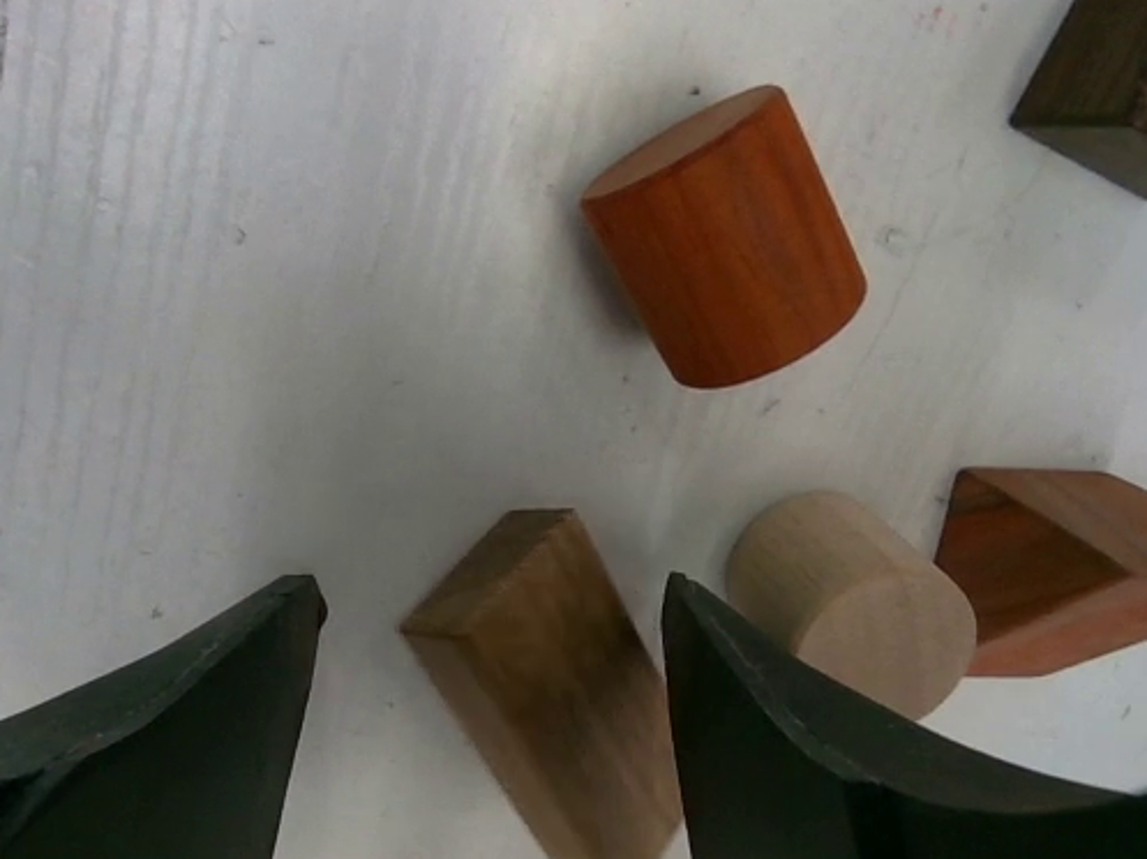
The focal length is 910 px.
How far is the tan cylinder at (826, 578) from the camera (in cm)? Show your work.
Real size ~ 4.1 cm
Edges: (748, 522), (964, 676)
Size in the image = sqrt((964 - 748)**2 + (676 - 522)**2) = 265 px
Distance from the camera = focal length * real size / size in the image = 910 * 4.1 / 265 = 14.1 cm
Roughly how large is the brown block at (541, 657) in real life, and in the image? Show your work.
Real size ~ 5.8 cm
Edges: (473, 549), (664, 851)
Size in the image = sqrt((664 - 473)**2 + (851 - 549)**2) = 357 px
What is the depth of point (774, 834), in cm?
8.4
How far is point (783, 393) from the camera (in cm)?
14.7
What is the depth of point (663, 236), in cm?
10.8
